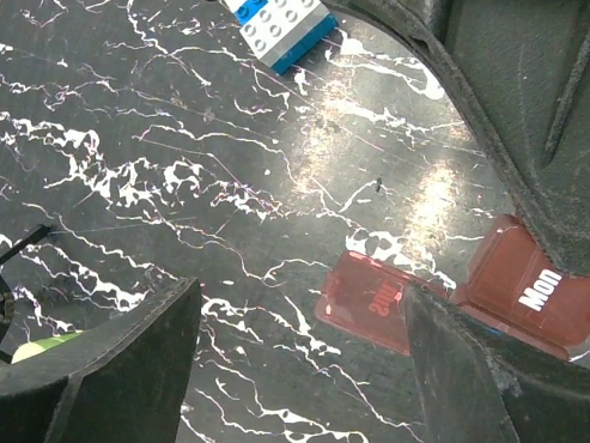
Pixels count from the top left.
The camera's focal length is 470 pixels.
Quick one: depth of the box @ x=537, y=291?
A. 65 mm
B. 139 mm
B
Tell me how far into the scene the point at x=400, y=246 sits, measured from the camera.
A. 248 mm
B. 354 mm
B
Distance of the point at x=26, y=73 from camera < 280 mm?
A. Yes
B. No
B
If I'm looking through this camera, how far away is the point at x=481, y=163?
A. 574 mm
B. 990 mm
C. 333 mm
C
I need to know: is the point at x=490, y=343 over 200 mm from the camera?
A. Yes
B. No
B
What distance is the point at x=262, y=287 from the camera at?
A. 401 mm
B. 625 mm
A
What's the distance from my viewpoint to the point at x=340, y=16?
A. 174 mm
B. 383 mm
B
